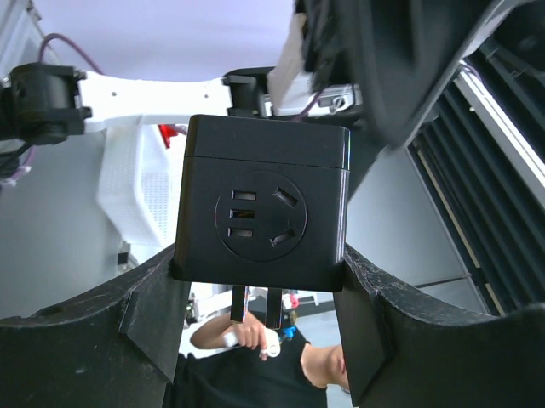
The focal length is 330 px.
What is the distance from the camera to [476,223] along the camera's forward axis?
3.432 m

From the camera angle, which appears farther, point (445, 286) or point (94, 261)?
point (445, 286)

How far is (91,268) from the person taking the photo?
0.674 metres

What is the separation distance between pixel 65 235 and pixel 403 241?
3.586 m

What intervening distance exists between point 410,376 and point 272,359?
3.603ft

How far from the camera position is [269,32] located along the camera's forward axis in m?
0.717

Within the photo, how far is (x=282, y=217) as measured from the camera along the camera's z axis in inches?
4.39

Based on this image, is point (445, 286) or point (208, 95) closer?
point (208, 95)

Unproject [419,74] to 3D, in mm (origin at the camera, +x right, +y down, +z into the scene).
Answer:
(54, -50, 123)

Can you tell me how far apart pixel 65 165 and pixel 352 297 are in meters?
0.680

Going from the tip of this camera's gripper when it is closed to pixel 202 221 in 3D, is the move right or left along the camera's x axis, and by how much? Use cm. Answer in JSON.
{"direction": "left", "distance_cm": 1.8}

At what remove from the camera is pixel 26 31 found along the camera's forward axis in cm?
57.2

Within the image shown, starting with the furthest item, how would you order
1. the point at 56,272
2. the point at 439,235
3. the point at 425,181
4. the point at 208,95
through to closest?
the point at 425,181 → the point at 439,235 → the point at 56,272 → the point at 208,95

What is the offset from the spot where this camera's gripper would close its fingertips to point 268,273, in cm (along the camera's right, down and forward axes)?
(0.4, 0.5, -3.8)

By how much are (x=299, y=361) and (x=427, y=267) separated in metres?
2.926

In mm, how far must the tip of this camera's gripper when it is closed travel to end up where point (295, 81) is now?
294

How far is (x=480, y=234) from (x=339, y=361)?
308.4cm

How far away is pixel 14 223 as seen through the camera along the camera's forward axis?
0.467 metres

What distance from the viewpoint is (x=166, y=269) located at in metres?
0.110

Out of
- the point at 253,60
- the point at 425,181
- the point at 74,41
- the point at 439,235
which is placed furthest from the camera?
the point at 425,181

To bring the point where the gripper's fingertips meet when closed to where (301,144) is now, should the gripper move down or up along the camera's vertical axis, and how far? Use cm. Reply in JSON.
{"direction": "up", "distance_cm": 3.8}

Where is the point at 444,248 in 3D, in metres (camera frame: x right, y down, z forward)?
(1.875, 0.441, 3.651)

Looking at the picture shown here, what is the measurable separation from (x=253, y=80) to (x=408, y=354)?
19.37 inches

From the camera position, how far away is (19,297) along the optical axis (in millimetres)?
456

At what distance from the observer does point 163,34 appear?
26.54 inches

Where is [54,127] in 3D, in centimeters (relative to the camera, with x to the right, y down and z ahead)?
(-26.0, -9.6, 38.8)

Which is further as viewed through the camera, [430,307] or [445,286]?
[445,286]
